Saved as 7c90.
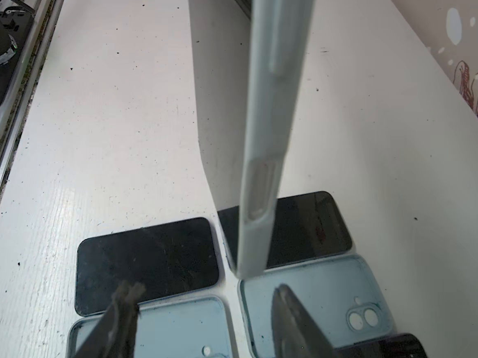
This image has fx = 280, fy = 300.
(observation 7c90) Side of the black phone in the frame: left.
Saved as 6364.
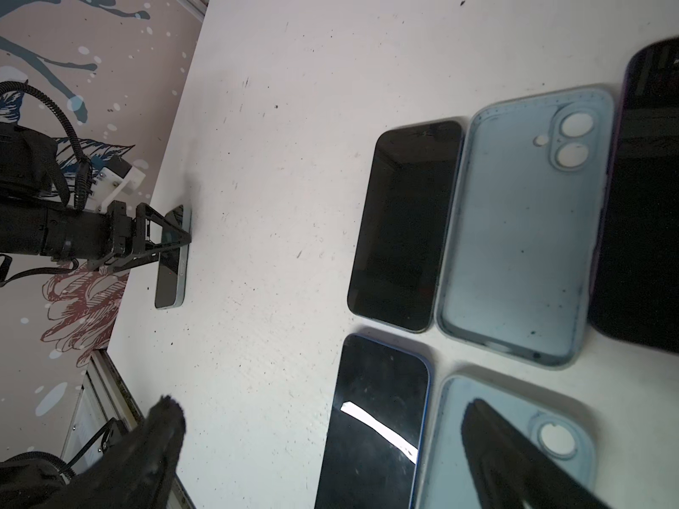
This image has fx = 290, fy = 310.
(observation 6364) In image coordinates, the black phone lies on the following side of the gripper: right.
